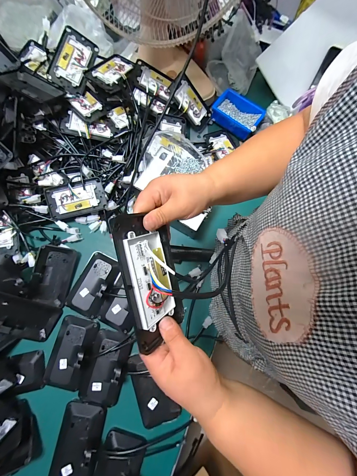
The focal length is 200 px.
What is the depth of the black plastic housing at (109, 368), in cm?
47.7
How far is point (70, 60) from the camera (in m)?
0.540
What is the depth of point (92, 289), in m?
0.502
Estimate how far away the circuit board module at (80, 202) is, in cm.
55.9
